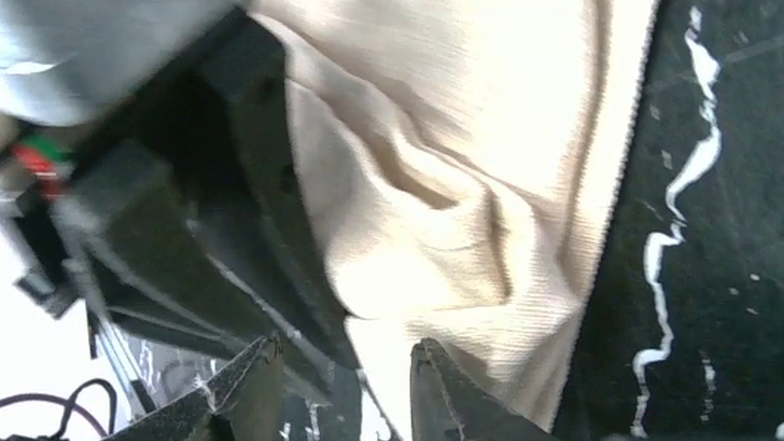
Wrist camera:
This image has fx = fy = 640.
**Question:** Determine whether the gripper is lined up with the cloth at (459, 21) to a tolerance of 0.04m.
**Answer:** No.

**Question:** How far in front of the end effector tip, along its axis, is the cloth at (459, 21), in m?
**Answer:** 0.062m.

